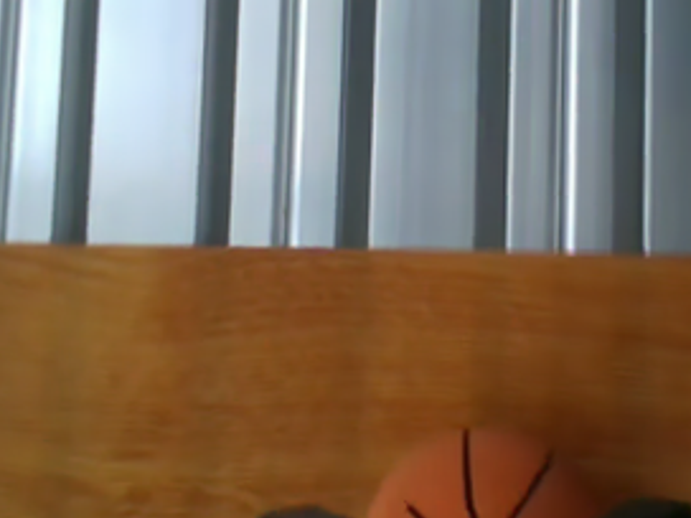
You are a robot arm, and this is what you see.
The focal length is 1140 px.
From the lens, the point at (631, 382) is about 314 millimetres away.
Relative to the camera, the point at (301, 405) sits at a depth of 323 millimetres.
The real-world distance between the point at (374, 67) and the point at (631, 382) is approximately 115 millimetres.
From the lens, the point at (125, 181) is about 334 millimetres away.
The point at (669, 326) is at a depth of 313 millimetres.
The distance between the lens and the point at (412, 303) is 321 millimetres.
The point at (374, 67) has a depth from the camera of 328 millimetres.
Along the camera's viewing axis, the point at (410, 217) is 325 millimetres out.
